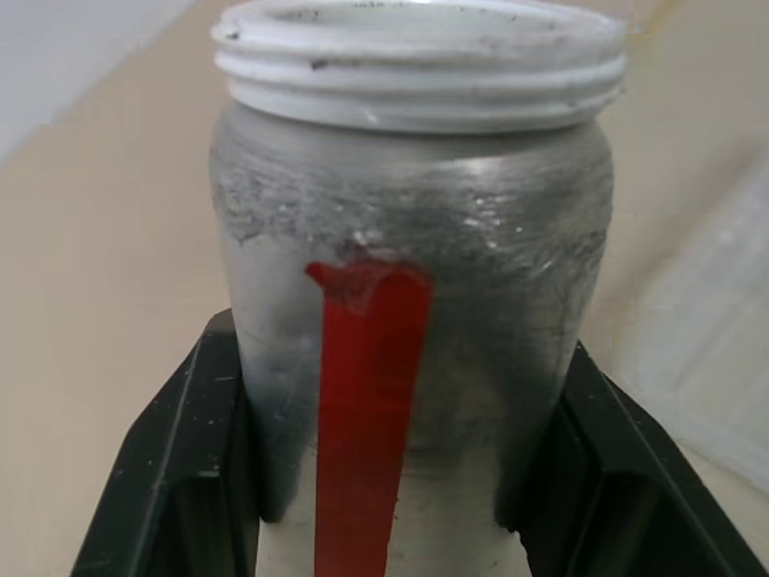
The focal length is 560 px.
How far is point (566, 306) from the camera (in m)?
0.058
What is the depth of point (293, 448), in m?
0.066
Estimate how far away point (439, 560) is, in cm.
7.1
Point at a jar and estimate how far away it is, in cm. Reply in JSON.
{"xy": [411, 226], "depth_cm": 5.4}
